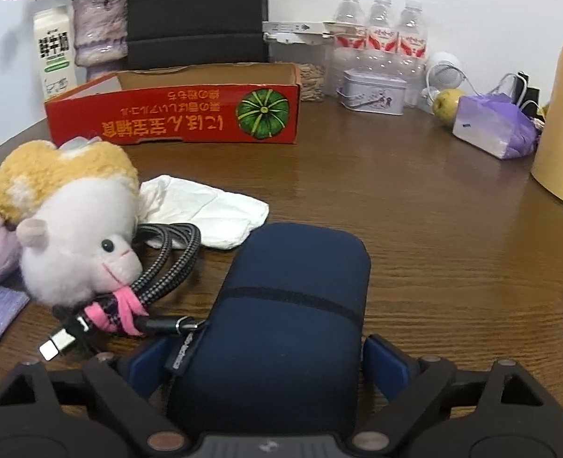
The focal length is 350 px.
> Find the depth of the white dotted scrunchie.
not visible
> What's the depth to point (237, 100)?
36.7 centimetres
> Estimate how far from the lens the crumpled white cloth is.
25.0 centimetres
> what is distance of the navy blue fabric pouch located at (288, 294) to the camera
14.0 centimetres
